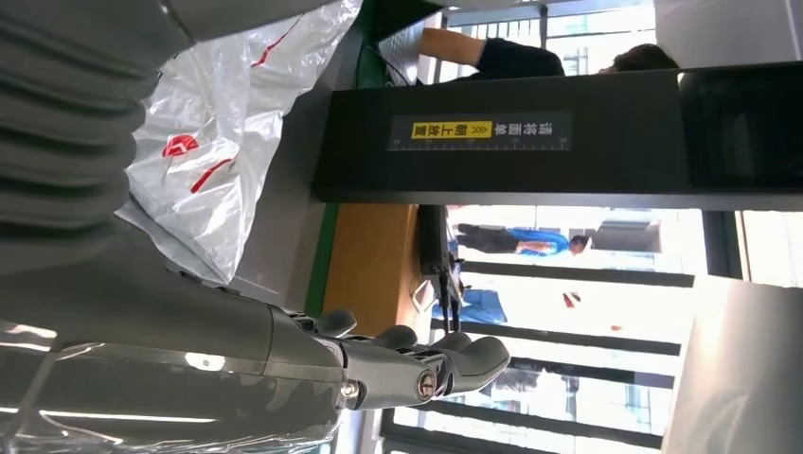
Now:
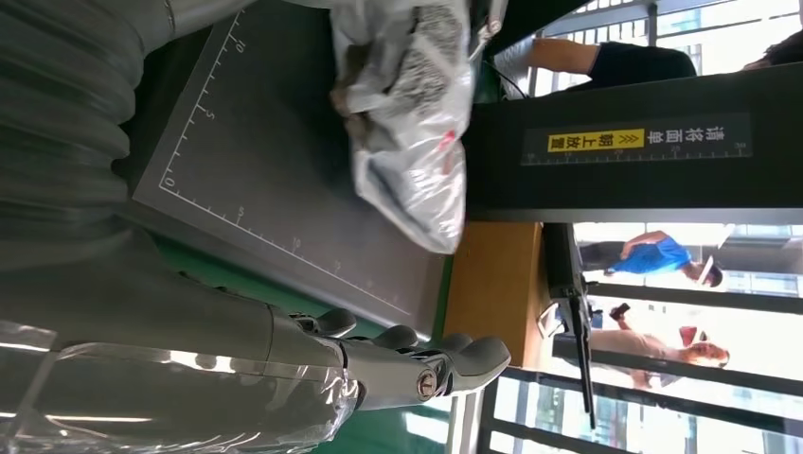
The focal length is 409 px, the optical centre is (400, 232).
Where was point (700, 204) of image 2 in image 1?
[532, 190]
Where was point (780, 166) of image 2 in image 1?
[590, 159]
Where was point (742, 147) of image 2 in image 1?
[564, 141]
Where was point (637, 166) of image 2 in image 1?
[485, 155]
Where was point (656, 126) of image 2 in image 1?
[502, 119]
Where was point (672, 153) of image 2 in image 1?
[513, 144]
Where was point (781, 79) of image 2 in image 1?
[594, 86]
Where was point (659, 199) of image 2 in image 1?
[501, 184]
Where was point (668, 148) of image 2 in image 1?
[509, 140]
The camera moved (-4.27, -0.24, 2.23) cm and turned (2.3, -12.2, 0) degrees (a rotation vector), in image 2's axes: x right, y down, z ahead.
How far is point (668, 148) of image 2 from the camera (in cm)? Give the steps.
Match in image 1: (509, 140)
Lens distortion: small
Corrected for the turn = (509, 140) rotated by (-2.3, 12.2, 0) degrees = (608, 150)
Shift in x = 608 - 668 = -60 px
Pixels from centre = 608 - 400 = 208 px
Depth = (focal length · move right - pixels from centre · move ahead) / shift = (409 · (-4.27) - 208 · 2.23) / (-60) = (-1746.43 - 463.84) / (-60) = -2210.27 / (-60) = 36.8 cm
